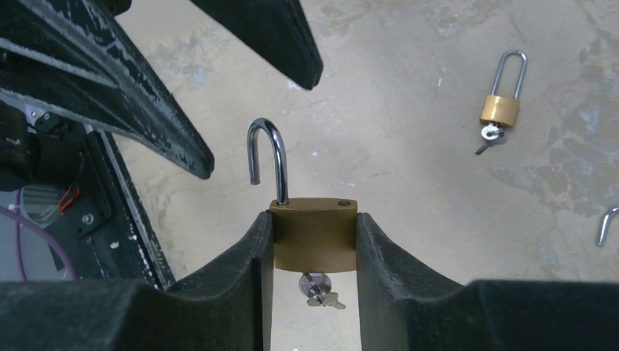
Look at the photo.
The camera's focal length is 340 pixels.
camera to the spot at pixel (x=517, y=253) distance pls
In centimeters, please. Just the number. 30.6
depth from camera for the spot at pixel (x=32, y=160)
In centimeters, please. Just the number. 40.8
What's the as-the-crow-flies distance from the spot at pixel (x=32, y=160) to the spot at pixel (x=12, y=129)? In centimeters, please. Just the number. 4.5
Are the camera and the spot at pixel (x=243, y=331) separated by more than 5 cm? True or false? True
